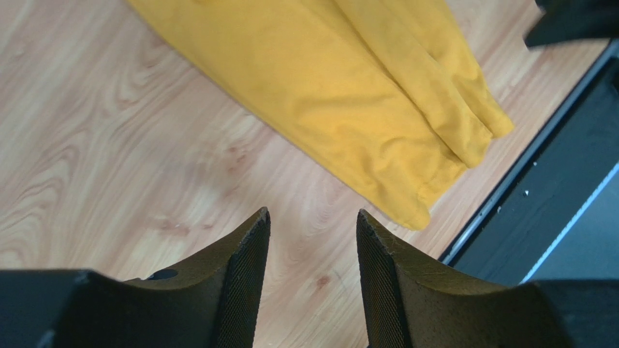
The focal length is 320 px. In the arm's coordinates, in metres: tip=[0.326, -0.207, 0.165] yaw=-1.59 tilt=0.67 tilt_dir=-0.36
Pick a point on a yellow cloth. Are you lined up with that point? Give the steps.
Yellow cloth: pixel (353, 71)
Going straight down, the gripper lands at: (271, 156)
Gap right in the image ≈ 0.078 m
Gap up in the image ≈ 0.079 m
Image right, in the arm's axes = (cos(yaw), sin(yaw)) = (cos(-1.59), sin(-1.59)) = (-0.019, -1.000)
Image up, in the arm's axes = (-sin(yaw), cos(yaw)) = (1.000, -0.019)
Move = gap right * image right + gap up * image up = 0.078 * (-0.019, -1.000) + 0.079 * (1.000, -0.019) = (0.078, -0.080) m
Goal = tip + move = (0.326, -0.207) + (0.078, -0.080) = (0.404, -0.287) m
Length of the move = sqrt(0.078^2 + (-0.080)^2) = 0.112 m
Lined up (within 0.02 m)? 0.112 >= 0.02, so no
